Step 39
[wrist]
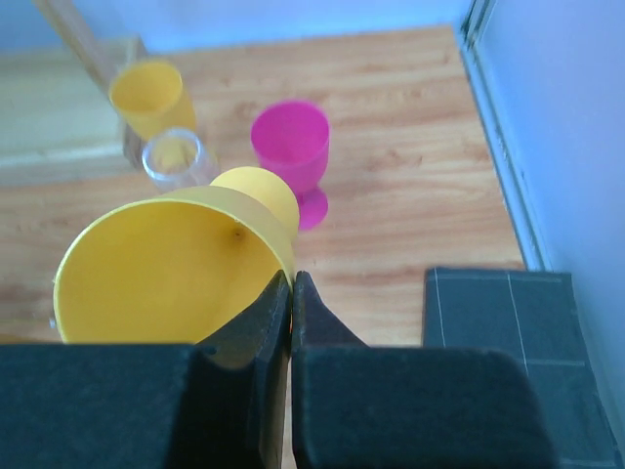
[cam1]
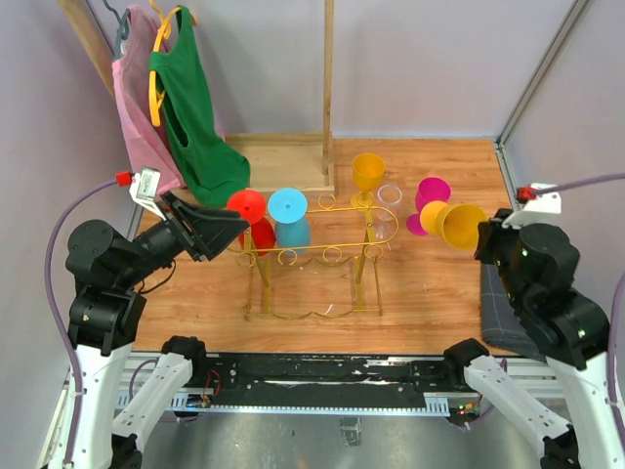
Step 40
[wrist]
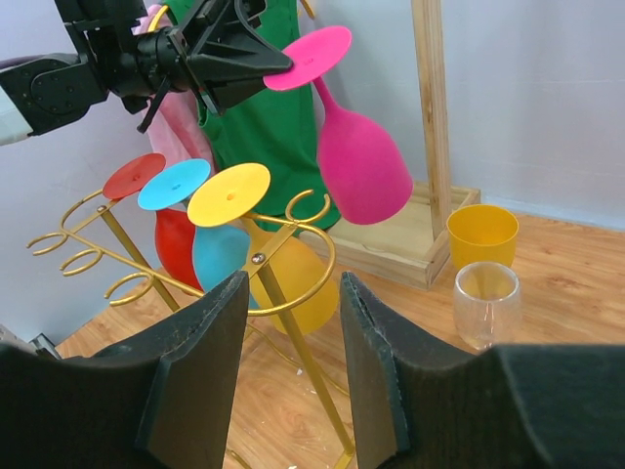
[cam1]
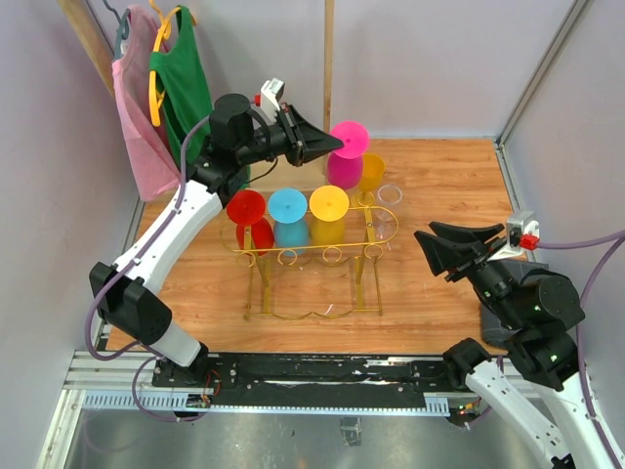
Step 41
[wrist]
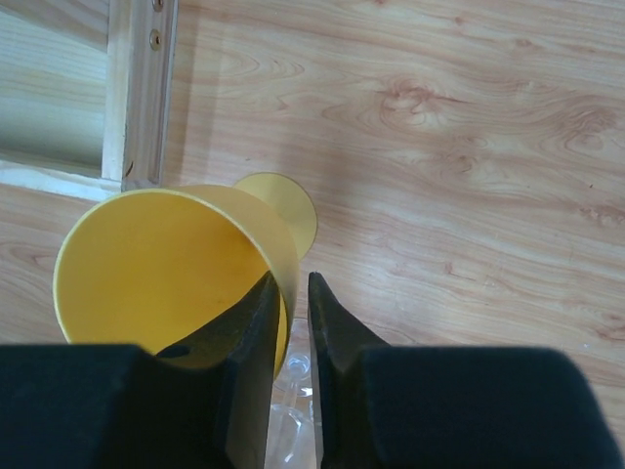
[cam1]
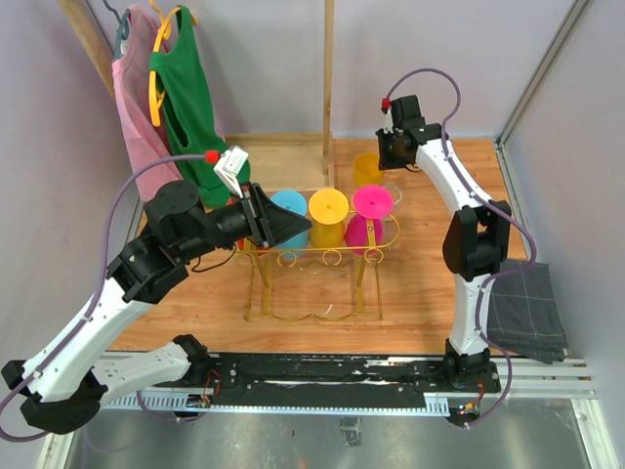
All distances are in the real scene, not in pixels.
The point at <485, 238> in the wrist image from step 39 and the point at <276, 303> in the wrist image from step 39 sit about 46.1 centimetres from each other.
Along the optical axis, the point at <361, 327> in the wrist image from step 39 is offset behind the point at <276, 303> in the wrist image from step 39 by 35.8 centimetres.
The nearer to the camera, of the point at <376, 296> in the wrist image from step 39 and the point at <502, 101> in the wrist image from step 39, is the point at <376, 296> in the wrist image from step 39.
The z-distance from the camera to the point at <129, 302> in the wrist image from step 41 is 15.5 centimetres.
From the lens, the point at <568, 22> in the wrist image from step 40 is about 52.6 centimetres away.
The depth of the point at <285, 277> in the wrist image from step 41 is 13.2 centimetres.
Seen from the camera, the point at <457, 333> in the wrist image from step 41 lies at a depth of 29.0 centimetres.
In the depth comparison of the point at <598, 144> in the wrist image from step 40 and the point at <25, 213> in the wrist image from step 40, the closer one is the point at <598, 144> in the wrist image from step 40.
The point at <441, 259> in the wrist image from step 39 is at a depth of 49.4 centimetres.
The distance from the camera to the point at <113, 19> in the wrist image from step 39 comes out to 64.6 centimetres.
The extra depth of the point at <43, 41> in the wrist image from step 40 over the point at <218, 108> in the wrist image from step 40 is 33.1 centimetres.
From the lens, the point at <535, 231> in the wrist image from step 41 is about 26.8 centimetres away.
